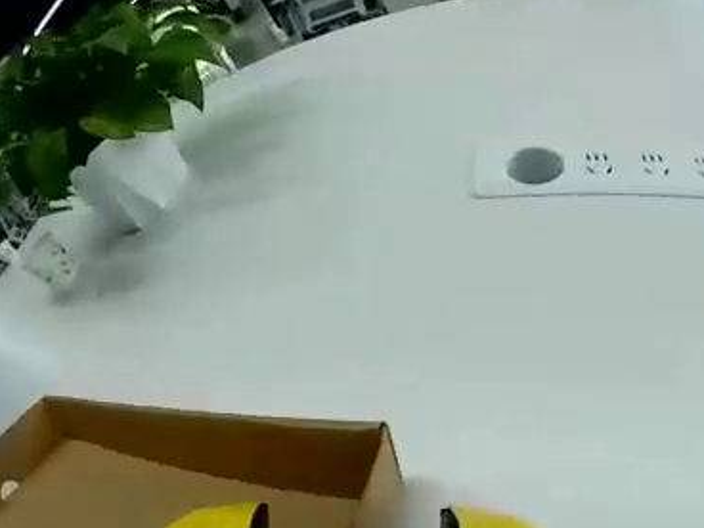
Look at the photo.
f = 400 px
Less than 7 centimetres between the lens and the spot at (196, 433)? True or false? false
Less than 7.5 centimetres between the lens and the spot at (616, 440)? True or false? false
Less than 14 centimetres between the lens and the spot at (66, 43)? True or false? false
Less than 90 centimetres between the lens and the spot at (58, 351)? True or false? true
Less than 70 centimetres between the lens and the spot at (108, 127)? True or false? true
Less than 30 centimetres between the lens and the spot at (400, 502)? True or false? true
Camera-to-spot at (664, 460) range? 11.5 centimetres
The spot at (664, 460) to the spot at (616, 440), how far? 2.5 centimetres
